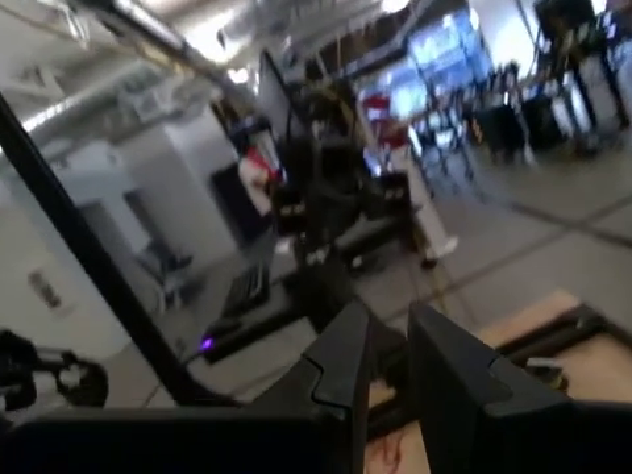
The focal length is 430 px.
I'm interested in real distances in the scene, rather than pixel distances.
(1) What is the Euclidean distance between the point at (x=410, y=410) and the point at (x=578, y=141)?
Solution: 4.29 meters
(2) I'd like the distance from the camera to the point at (x=590, y=111).
Solution: 4.17 meters
(3) The point at (x=131, y=127) or the point at (x=590, y=61): which one is farther away from the camera?
Solution: The point at (x=131, y=127)
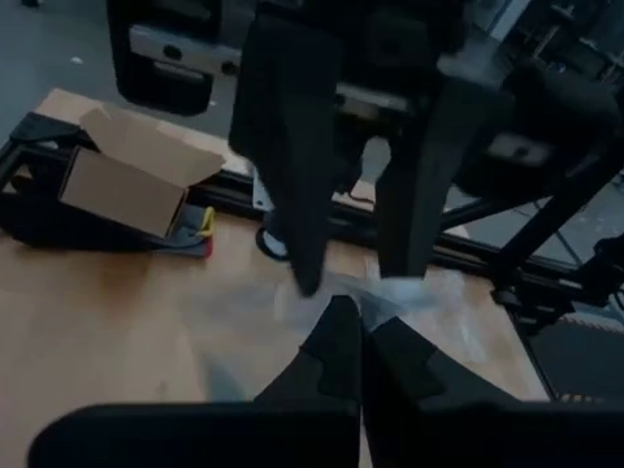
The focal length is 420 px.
(4) What is the Euclidean distance between the point at (x=601, y=373) and the point at (x=559, y=33)?
Solution: 4.92 meters
(5) I'd like the distance from the camera to the point at (x=82, y=297).
Solution: 0.41 meters
(6) The point at (x=601, y=373) or the point at (x=622, y=69): which one is farther away from the camera?
Solution: The point at (x=622, y=69)
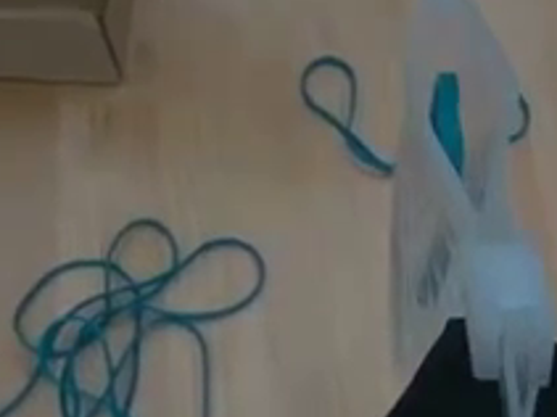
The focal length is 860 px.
(7) What is the Euclidean distance between the point at (x=196, y=325) and the point at (x=265, y=315)?
Solution: 0.03 meters
(8) I'd like the distance from the camera to the point at (x=135, y=30).
Solution: 0.42 meters
(9) The point at (x=72, y=249) or the point at (x=521, y=357): which one is farther away from the camera?
Solution: The point at (x=72, y=249)
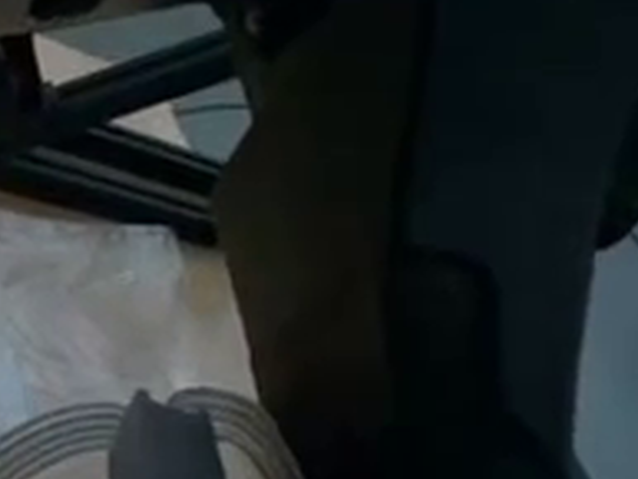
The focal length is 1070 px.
(10) What is the Euclidean distance between the point at (x=153, y=437) and the point at (x=613, y=97)?
Solution: 0.05 meters
(11) I'd like the distance from the camera to the point at (x=361, y=127).
Solution: 0.08 meters
(12) The point at (x=130, y=222) or the point at (x=322, y=305): which one is farther away from the camera?
Solution: The point at (x=130, y=222)
